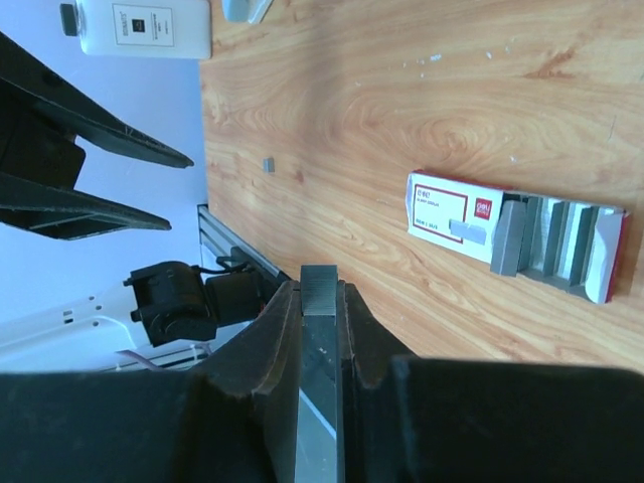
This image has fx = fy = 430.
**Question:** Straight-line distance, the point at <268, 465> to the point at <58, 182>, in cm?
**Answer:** approx. 26 centimetres

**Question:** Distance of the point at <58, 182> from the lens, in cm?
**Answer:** approx. 26 centimetres

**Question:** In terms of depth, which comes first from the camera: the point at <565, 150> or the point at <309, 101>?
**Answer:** the point at <565, 150>

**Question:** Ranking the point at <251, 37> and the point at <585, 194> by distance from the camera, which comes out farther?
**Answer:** the point at <251, 37>

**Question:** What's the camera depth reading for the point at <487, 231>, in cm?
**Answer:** approx. 22 centimetres

